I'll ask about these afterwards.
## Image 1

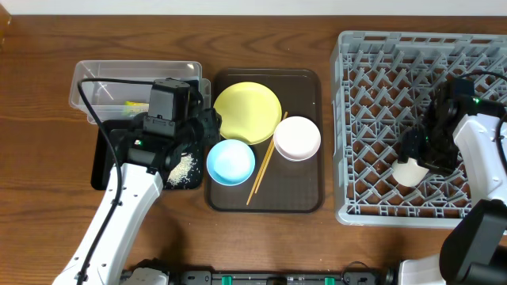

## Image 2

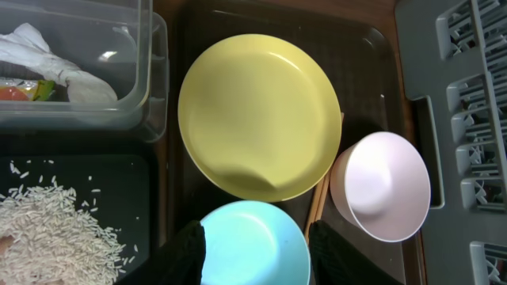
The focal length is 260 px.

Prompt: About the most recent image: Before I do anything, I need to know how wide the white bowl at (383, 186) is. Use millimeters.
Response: 118 millimeters.

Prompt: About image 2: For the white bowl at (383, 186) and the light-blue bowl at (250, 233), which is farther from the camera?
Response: The white bowl.

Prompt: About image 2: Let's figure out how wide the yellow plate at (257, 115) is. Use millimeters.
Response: 185 millimeters.

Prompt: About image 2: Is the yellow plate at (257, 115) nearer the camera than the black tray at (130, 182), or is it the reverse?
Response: The black tray.

